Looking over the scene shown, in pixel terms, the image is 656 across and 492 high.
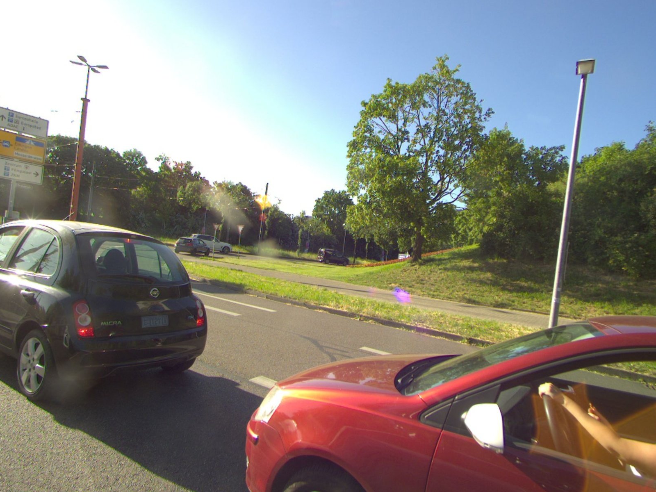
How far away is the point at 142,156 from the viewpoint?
7309 cm

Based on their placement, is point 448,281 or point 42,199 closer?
point 448,281

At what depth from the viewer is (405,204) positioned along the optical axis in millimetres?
23151

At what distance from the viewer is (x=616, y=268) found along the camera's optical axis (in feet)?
58.1

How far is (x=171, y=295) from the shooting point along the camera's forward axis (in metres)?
4.00

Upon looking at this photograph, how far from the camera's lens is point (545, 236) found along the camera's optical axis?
20.0 metres

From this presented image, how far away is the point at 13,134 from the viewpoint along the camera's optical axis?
1955cm

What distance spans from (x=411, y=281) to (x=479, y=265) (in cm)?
366

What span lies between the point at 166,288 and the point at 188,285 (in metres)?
0.40

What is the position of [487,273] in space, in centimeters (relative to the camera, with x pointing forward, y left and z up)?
(2007, -782, -130)

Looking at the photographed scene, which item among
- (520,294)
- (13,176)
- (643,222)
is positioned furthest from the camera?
(13,176)

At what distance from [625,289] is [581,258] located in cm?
290

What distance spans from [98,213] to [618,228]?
232 ft

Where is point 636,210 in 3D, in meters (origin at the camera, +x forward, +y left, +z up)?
(18.78, -13.93, 1.52)

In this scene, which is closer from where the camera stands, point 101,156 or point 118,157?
point 101,156

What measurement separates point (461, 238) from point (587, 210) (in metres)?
31.9

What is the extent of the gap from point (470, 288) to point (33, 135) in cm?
2261

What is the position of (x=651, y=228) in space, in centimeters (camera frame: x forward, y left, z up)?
(1771, -1374, 68)

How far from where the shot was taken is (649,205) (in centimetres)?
1770

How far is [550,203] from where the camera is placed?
21.3m

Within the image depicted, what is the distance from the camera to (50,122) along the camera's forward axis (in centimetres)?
2060

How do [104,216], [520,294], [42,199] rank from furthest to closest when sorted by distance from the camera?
[104,216] > [42,199] > [520,294]

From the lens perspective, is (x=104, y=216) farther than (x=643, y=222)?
Yes
